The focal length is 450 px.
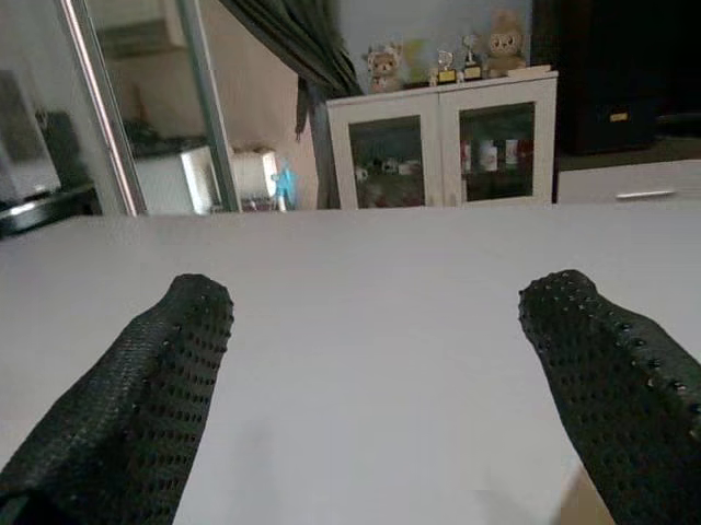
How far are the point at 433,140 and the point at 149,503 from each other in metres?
1.306

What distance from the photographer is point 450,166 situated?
130.3 cm

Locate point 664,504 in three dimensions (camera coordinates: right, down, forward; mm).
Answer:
(45, 35, 63)

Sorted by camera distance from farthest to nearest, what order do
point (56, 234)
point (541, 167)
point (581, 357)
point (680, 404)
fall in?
point (541, 167), point (56, 234), point (581, 357), point (680, 404)

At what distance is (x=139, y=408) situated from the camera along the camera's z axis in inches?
2.46

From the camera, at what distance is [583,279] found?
9.2 centimetres

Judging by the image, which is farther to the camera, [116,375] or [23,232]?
[23,232]

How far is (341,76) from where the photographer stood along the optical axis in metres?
1.485

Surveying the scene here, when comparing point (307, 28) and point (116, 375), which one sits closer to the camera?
point (116, 375)

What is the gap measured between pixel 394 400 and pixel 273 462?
8.7cm

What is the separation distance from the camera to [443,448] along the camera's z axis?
252 millimetres

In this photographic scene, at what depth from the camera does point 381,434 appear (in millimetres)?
268

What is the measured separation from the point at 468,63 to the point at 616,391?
152.3cm

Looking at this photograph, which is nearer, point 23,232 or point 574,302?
point 574,302

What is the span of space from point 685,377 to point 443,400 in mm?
239

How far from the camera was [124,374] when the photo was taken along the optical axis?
6.5 centimetres

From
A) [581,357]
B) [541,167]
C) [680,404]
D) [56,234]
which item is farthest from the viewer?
[541,167]

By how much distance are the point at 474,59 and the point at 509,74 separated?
0.209 meters

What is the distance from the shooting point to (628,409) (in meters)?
0.070

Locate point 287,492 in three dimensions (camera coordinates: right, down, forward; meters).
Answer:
(-0.032, 0.125, 0.236)

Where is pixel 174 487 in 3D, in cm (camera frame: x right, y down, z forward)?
(-2.8, 3.8, 7.3)

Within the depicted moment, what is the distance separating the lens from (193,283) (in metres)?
0.092

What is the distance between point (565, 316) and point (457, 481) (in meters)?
0.178
